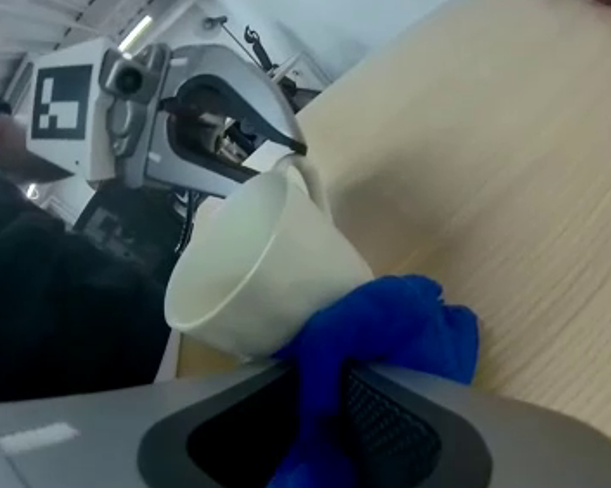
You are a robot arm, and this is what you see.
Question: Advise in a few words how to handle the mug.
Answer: Grip gently; it may break

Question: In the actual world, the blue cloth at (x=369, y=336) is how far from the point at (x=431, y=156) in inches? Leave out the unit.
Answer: 6.0

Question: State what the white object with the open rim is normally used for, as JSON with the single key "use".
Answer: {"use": "holding drinks"}

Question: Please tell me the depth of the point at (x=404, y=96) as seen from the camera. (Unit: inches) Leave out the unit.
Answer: 10.4

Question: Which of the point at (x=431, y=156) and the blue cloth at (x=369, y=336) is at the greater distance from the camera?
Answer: point at (x=431, y=156)

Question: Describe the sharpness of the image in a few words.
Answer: Somewhat soft and blurry

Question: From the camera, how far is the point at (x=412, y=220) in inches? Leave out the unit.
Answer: 6.4

